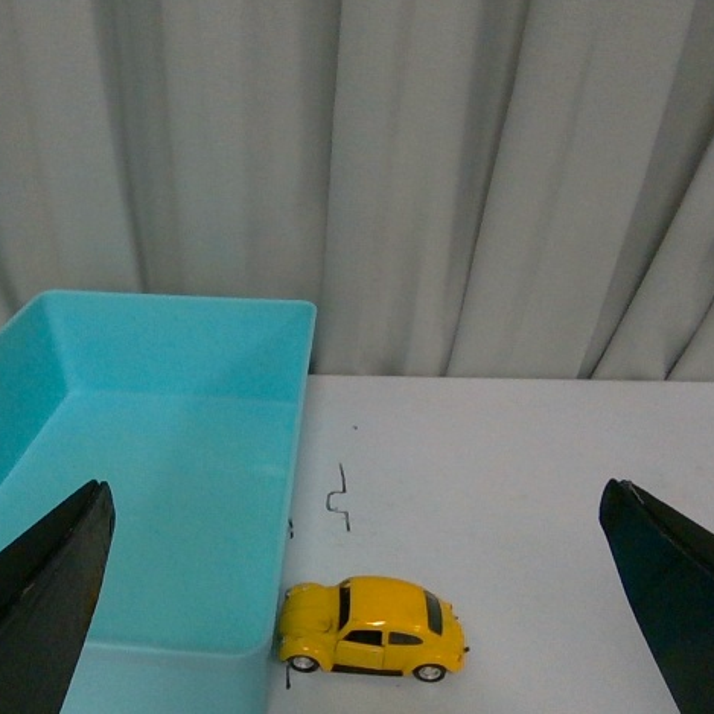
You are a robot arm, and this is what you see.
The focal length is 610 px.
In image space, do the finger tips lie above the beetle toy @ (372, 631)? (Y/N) Y
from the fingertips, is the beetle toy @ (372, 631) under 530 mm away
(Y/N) Y
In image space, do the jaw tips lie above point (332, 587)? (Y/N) Y
